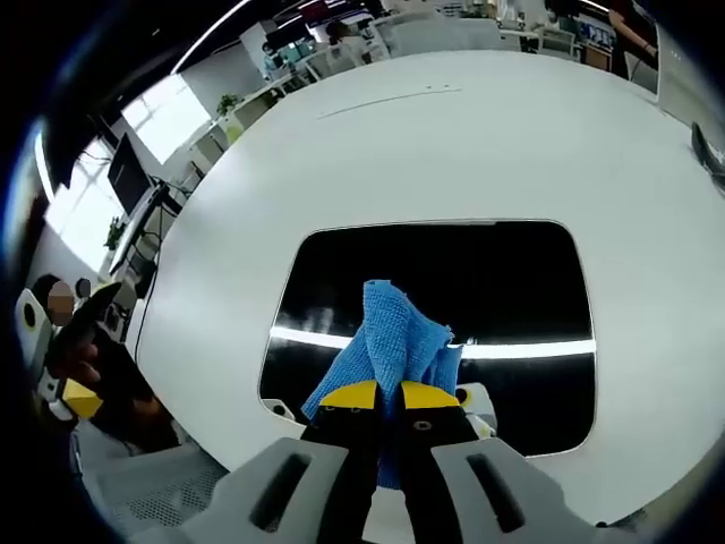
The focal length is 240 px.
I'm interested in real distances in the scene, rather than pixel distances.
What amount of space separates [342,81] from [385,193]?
0.682 m

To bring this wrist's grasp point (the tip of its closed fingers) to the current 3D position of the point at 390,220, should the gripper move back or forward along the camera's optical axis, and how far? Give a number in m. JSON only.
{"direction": "forward", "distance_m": 0.071}

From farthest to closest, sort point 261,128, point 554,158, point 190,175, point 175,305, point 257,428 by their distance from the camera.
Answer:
1. point 190,175
2. point 261,128
3. point 175,305
4. point 554,158
5. point 257,428

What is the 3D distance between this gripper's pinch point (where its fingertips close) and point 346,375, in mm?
28

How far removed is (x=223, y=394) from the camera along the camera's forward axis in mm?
167

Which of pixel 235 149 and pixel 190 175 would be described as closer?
pixel 235 149

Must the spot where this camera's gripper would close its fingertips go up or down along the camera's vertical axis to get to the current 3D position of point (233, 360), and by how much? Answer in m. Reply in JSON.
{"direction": "down", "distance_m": 0.022}

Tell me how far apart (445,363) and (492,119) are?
31.0cm

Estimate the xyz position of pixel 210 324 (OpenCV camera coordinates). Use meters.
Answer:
(-0.182, 0.054, 0.215)

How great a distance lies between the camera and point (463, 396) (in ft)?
0.373

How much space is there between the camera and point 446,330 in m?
0.118

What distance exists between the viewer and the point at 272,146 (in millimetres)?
411

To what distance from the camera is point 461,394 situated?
0.115 meters

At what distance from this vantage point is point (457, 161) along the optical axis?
21.4cm

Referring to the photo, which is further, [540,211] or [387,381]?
[540,211]

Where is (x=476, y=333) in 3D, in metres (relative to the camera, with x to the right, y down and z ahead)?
(0.061, 0.034, 0.130)

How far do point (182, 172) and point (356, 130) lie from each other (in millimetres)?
5162

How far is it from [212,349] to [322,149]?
0.306 m

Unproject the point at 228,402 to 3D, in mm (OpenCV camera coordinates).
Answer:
(-130, 113, 162)

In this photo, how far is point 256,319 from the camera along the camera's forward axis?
0.642 feet

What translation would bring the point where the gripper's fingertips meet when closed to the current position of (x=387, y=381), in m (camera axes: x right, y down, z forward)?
(-0.005, -0.008, -0.028)

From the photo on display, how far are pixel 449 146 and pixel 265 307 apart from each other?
254mm

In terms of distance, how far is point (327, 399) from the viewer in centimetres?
8.7

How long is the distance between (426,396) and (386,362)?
0.025 metres

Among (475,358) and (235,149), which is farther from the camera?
(235,149)

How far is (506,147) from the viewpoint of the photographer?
0.205m

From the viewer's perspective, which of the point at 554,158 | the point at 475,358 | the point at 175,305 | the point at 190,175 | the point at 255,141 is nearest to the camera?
the point at 475,358
